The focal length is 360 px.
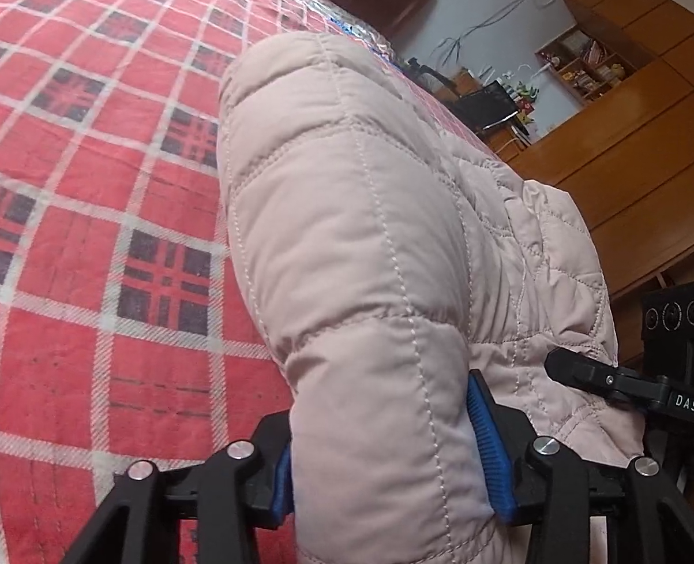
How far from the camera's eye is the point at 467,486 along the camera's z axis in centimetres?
7.9

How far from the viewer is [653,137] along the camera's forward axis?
3.924 ft

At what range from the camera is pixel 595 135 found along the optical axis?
1.473 meters

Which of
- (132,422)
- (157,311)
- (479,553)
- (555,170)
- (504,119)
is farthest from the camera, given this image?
(504,119)

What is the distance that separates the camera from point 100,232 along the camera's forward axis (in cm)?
12.8

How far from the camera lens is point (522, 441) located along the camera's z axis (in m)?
0.080

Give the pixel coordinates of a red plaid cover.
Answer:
(75, 196)

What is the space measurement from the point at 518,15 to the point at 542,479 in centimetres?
350.0

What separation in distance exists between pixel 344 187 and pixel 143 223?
102mm

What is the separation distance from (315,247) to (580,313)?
0.198 metres

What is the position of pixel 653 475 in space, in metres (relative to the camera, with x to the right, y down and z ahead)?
(0.073, 0.049, 0.051)

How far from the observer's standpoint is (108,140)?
5.80 inches

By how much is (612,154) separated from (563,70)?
5.138ft

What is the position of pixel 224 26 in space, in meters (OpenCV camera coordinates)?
(-0.135, -0.256, 0.274)

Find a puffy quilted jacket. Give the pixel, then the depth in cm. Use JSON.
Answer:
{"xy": [369, 254], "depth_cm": 10.1}

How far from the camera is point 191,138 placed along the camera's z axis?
18.6 cm

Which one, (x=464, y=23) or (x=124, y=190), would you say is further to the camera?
(x=464, y=23)

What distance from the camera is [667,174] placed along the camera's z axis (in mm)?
1143

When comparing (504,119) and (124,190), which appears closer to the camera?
(124,190)
